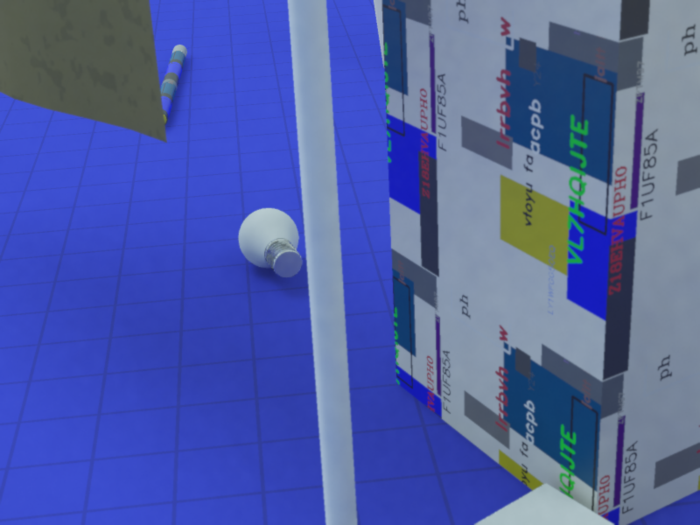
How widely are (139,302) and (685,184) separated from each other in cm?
23.7

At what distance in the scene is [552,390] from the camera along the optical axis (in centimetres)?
31.8

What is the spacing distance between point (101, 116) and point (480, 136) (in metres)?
0.101

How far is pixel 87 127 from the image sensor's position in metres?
0.648

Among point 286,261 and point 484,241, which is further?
point 286,261

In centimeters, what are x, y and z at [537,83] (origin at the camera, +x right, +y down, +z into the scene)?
(4.5, -4.3, 28.9)

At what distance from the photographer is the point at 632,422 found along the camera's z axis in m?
0.310

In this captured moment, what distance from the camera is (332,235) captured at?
8.85 inches

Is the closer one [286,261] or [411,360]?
[411,360]

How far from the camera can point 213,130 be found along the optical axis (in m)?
0.632

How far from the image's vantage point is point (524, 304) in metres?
0.318

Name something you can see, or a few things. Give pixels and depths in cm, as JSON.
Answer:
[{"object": "bulb", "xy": [271, 241], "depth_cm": 46.2}]

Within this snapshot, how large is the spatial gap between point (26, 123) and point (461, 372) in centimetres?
38.4

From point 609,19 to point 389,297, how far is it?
206mm

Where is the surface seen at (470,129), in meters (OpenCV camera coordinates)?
(0.032, -0.035, 0.319)

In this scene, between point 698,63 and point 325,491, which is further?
point 698,63

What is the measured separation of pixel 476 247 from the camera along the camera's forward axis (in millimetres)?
331

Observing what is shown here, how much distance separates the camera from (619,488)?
1.040 feet
